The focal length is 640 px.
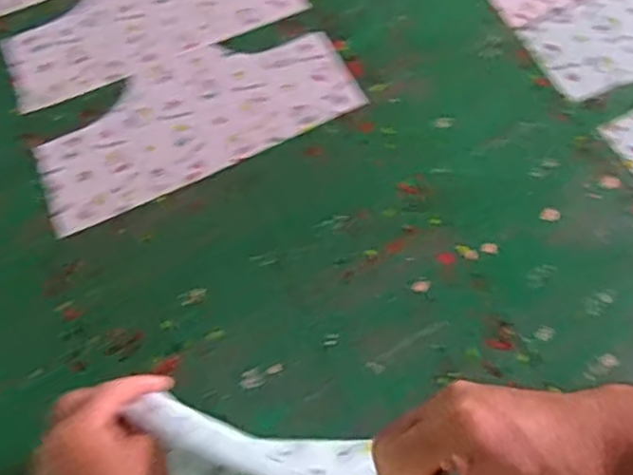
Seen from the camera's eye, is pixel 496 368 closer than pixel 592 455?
No

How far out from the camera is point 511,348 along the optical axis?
0.570m

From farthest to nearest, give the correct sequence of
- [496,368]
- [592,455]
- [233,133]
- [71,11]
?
1. [71,11]
2. [233,133]
3. [496,368]
4. [592,455]

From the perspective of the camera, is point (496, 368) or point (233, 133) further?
point (233, 133)

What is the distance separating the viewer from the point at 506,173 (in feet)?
2.112

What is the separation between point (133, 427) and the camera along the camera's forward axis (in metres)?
0.523

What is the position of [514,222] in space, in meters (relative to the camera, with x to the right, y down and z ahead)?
(0.202, -0.015, 0.619)

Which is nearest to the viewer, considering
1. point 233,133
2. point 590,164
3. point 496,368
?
point 496,368

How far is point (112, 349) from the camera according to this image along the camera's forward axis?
2.114ft

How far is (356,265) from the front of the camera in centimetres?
63.5

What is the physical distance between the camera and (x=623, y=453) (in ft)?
1.070

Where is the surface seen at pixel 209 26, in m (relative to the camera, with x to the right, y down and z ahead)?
(-0.121, -0.255, 0.802)

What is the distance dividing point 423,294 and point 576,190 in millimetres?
196

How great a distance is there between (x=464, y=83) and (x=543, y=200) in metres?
0.170

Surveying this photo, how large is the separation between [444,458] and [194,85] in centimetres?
56.6

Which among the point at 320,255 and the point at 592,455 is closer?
the point at 592,455

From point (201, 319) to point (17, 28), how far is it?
1.485 ft

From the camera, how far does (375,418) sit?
0.562 metres

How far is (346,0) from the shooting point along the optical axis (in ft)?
2.616

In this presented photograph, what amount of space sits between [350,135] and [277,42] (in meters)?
0.165

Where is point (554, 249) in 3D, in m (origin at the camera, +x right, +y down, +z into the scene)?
(0.237, 0.012, 0.599)

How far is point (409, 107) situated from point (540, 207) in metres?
0.189

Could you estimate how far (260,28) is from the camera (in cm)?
79.1
